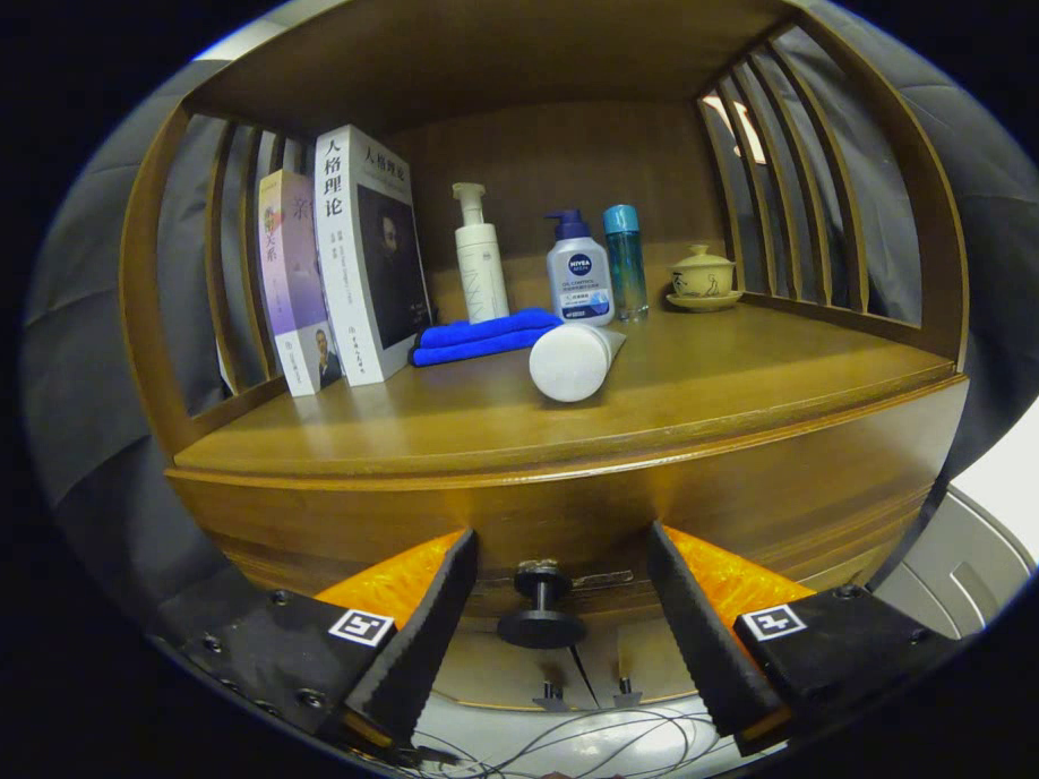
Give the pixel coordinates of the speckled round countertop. I can't spot any speckled round countertop.
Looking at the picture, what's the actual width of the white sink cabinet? This photo doesn't show any white sink cabinet.
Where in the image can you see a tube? (574, 360)
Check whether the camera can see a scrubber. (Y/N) N
